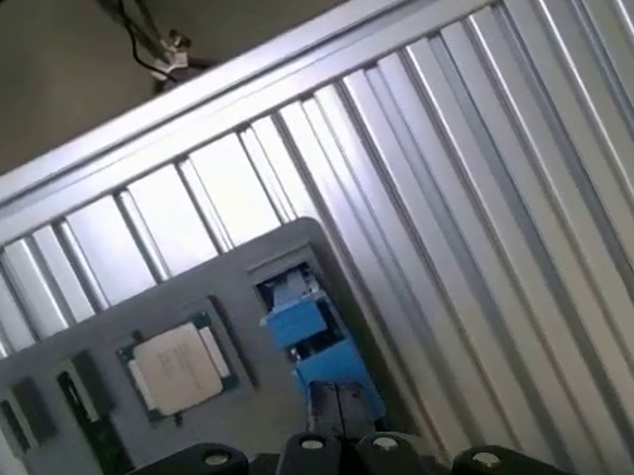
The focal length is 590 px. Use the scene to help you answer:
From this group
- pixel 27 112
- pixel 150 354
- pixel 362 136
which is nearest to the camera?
pixel 150 354

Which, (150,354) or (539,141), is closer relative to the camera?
(150,354)

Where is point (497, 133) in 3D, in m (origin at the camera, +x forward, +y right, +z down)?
(0.335, 0.102, -0.059)

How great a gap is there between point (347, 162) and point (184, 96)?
0.099m

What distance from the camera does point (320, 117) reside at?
0.331 m

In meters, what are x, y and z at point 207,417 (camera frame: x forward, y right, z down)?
(0.329, -0.062, 0.100)

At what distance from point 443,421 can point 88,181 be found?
0.243m

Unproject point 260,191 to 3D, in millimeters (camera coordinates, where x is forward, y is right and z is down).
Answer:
(331, -32, -26)

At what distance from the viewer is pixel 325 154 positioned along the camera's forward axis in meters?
0.332

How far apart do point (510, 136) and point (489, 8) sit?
0.242 ft

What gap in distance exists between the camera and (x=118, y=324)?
32.4 centimetres

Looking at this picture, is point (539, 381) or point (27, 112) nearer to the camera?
point (539, 381)

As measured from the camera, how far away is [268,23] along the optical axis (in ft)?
3.698

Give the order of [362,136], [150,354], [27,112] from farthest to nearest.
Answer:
1. [27,112]
2. [362,136]
3. [150,354]

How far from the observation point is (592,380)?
34.3 centimetres

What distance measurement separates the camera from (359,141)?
332mm

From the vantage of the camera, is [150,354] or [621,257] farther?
[621,257]

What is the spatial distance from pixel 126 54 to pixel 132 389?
37.66 inches

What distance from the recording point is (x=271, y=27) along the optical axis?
1.129 meters

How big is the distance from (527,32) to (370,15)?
90 mm

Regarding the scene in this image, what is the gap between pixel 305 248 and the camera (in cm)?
29.2

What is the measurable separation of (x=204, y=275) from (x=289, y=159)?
0.081 meters

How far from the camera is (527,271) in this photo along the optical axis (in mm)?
338
